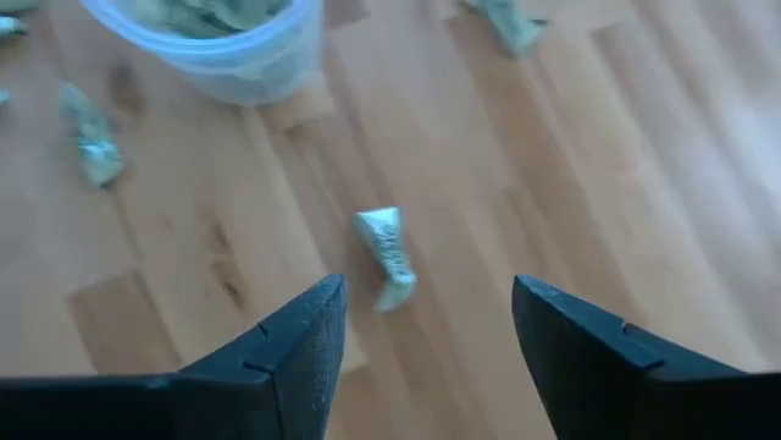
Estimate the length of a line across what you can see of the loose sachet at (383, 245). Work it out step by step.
True size ≈ 5.7 cm
Endpoints: (375, 209), (398, 304)
Size in pixels = √((398 - 375)² + (304 - 209)²) = 98 px
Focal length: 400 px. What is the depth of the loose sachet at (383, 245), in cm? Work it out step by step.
Distance = focal length · true size / size in pixels = 400 · 5.7 / 98 = 23.3 cm
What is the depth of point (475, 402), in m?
0.23
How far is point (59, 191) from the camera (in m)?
0.22
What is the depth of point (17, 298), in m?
0.21
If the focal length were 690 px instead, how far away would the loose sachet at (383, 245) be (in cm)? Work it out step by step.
Distance = focal length · true size / size in pixels = 690 · 5.7 / 98 = 40.1 cm
